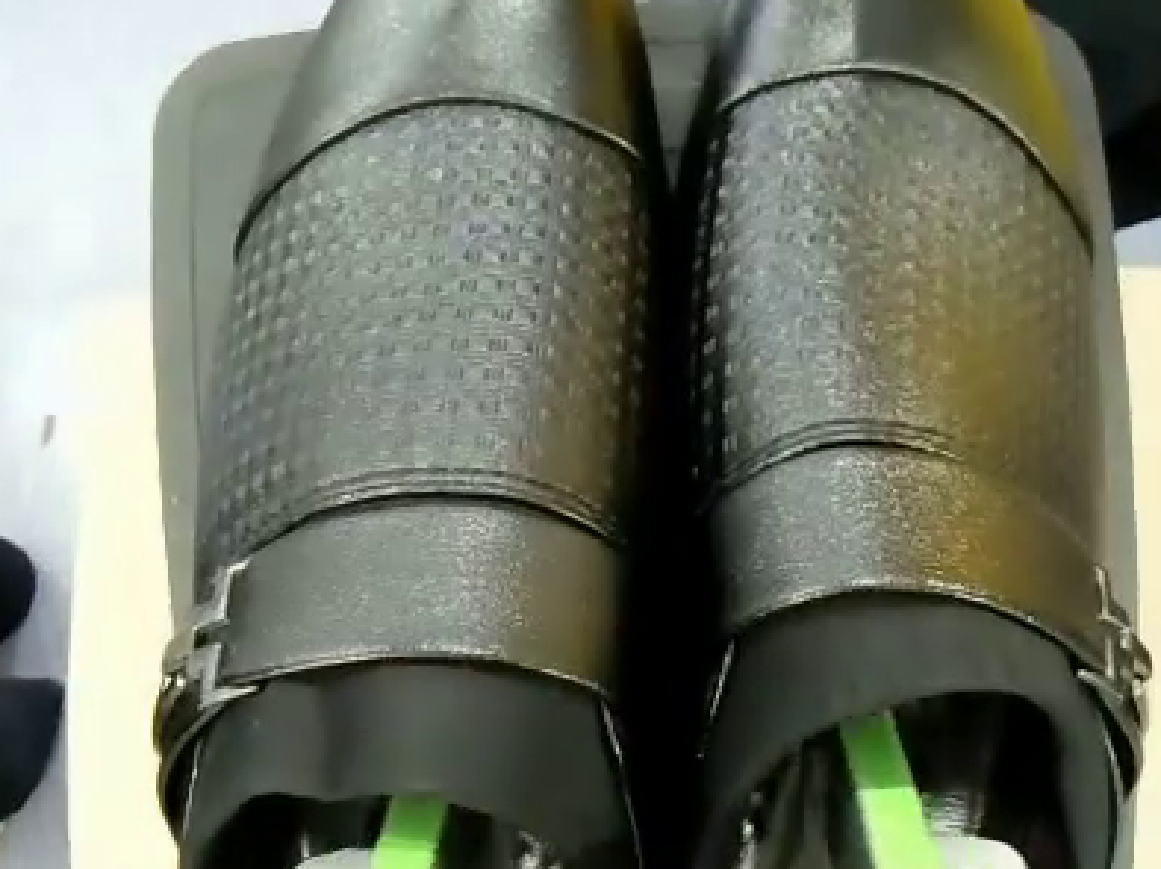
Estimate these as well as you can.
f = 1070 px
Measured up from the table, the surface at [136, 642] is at 0.0 centimeters.
